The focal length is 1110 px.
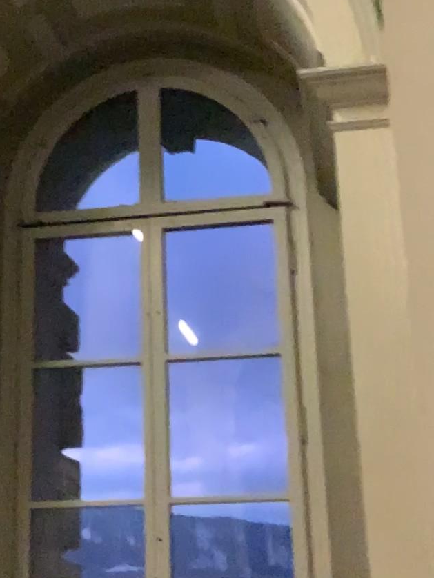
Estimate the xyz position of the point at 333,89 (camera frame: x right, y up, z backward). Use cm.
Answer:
(42, 72, -399)

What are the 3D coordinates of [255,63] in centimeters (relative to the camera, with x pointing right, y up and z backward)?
(17, 99, -486)

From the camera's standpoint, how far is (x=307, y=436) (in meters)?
4.60

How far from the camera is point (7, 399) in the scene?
4.76 meters

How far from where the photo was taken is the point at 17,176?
16.1ft

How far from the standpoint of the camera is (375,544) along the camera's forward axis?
342 centimetres

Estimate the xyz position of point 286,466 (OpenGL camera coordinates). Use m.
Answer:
(0.28, -0.73, -4.59)

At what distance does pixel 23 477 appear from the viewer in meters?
4.71

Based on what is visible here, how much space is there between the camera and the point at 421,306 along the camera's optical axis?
11.5ft

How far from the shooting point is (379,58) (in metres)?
3.70

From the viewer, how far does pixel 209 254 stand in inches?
192

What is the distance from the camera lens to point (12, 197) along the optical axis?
4.91 m
